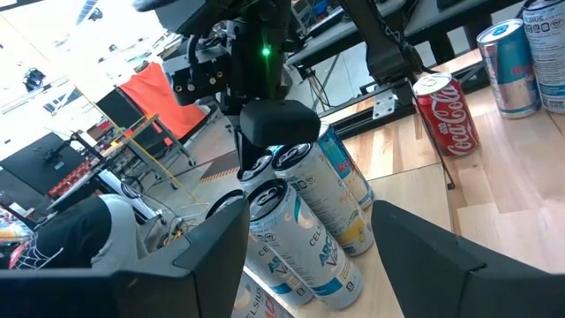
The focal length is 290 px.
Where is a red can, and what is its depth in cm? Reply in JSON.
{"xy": [444, 107], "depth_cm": 39.2}
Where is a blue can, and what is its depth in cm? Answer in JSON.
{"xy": [330, 144], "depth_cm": 36.6}
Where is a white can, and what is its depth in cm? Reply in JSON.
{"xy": [303, 167], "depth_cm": 29.8}
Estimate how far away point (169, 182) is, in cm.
456.9
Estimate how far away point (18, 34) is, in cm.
379.7
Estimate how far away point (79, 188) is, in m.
2.876
